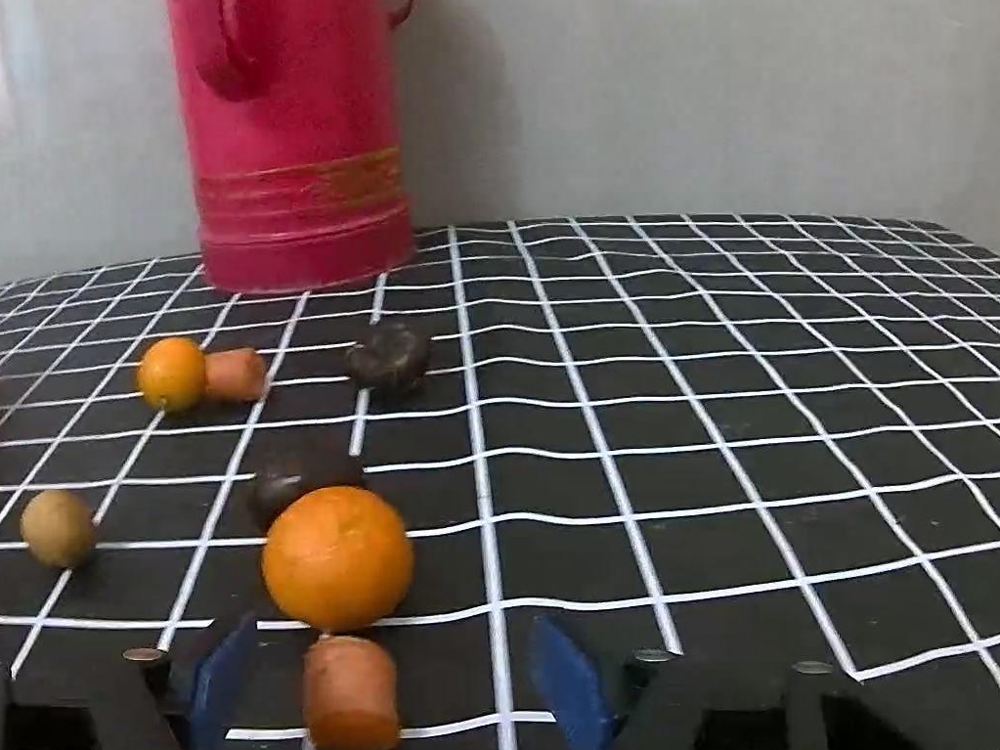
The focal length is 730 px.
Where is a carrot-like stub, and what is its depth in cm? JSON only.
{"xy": [353, 696], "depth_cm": 15.5}
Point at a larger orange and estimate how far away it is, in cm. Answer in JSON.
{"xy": [338, 559], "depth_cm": 18.2}
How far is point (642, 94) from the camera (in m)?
0.512
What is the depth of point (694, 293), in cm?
39.3
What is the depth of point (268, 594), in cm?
21.3
